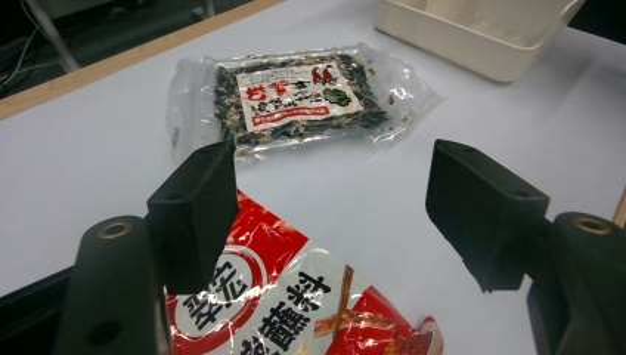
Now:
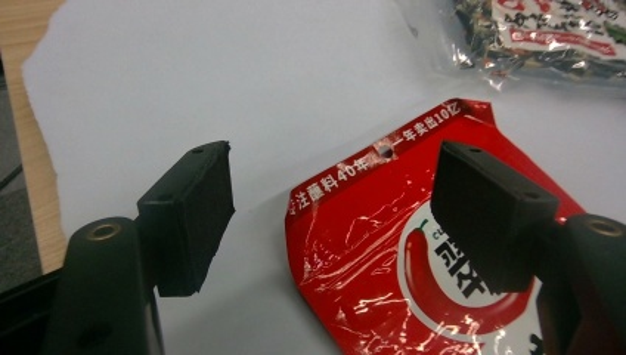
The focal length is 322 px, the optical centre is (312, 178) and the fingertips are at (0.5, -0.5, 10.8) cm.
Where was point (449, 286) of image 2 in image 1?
[189, 326]
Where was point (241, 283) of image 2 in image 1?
out of view
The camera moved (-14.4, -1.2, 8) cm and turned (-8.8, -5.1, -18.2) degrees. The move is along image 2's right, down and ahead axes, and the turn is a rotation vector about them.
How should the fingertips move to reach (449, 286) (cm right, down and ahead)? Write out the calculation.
In image 1: (189, 326)
Lens distortion: small
Without the rotation = (189, 326) rotated by (8.8, 5.1, 18.2) degrees = (196, 230)
Parallax in x = 196 − 449 = -253 px
Pixels from centre = 196 − 312 = -116 px
Depth = (focal length × move right − pixels from centre × move ahead) / parallax = (322 × (-14.4) − (-116) × 8) / (-253) = (-4636.8 − (-928)) / (-253) = -3708.8 / (-253) = 14.7 cm
Right of the camera = (x − centre x) × depth / focal length = (449 − 312) × 14.7 / 322 = 6.3 cm
Down from the camera = (y − centre y) × depth / focal length = (286 − 178) × 14.7 / 322 = 4.9 cm
Offset = (right, down, depth) − fingertips = (6.3, 4.9, 14.7) − (0.5, -0.5, 10.8) = (5.8, 5.4, 3.9) cm
Between the fingers? no
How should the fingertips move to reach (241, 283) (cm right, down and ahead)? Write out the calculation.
In image 1: out of view, so can't triangulate
Depth by eye ≈ 13.6 cm
Right of the camera = (x − centre x) × depth / focal length = (241 − 312) × 13.6 / 322 = -3.0 cm
Down from the camera = (y − centre y) × depth / focal length = (283 − 178) × 13.6 / 322 = 4.4 cm
Offset = (right, down, depth) − fingertips = (-3.0, 4.4, 13.6) − (0.5, -0.5, 10.8) = (-3.5, 4.9, 2.8) cm
Between the fingers? no
